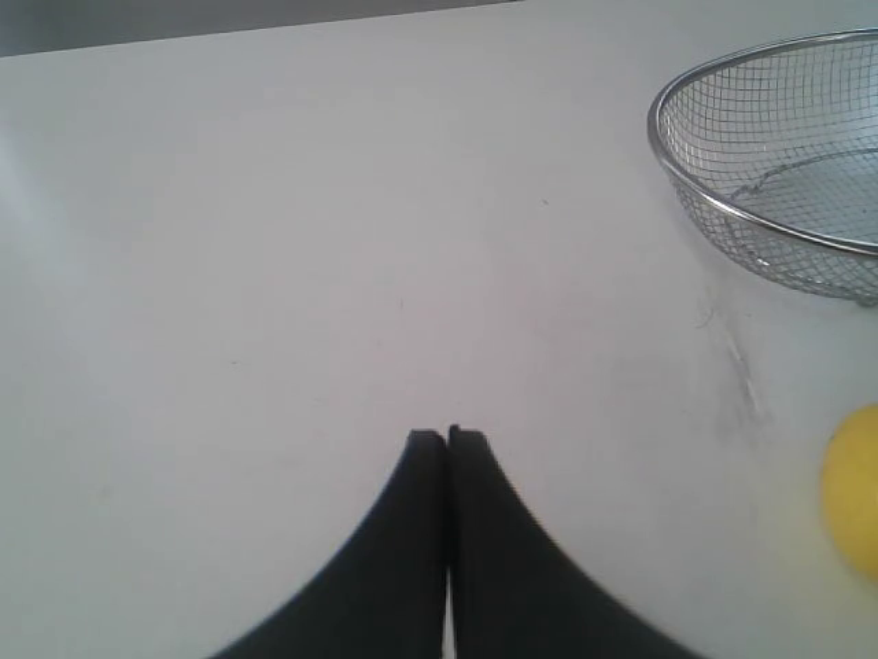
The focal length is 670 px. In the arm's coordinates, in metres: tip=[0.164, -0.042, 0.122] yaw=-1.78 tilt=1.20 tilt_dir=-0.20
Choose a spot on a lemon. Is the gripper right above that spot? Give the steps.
Lemon: pixel (858, 486)
Spot straight below the gripper: below the image
Offset right in the image ≈ 0.133 m
Offset up in the image ≈ 0.057 m
Image right, in the arm's axes = (cos(yaw), sin(yaw)) = (cos(-1.78), sin(-1.78)) = (-0.208, -0.978)
Image up, in the arm's axes = (-sin(yaw), cos(yaw)) = (0.978, -0.208)
Move = offset right × image right + offset up × image up = 0.133 × (-0.208, -0.978) + 0.057 × (0.978, -0.208) = (0.028, -0.142) m
Goal = tip + move = (0.164, -0.042) + (0.028, -0.142) = (0.192, -0.184) m
Distance to move = √(0.028² + (-0.142)²) = 0.145 m
Lined up (within 0.02 m)? 0.145 ≥ 0.02, so no
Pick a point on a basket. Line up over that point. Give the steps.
Basket: pixel (661, 137)
Spot straight below the gripper: below the image
Offset right in the image ≈ 0.114 m
Offset up in the image ≈ 0.253 m
Image right, in the arm's axes = (cos(yaw), sin(yaw)) = (cos(-1.78), sin(-1.78)) = (-0.208, -0.978)
Image up, in the arm's axes = (-sin(yaw), cos(yaw)) = (0.978, -0.208)
Move = offset right × image right + offset up × image up = 0.114 × (-0.208, -0.978) + 0.253 × (0.978, -0.208) = (0.224, -0.164) m
Goal = tip + move = (0.164, -0.042) + (0.224, -0.164) = (0.388, -0.206) m
Distance to move = √(0.224² + (-0.164)²) = 0.278 m
Already lined up (within 0.02 m)? 0.278 ≥ 0.02, so no
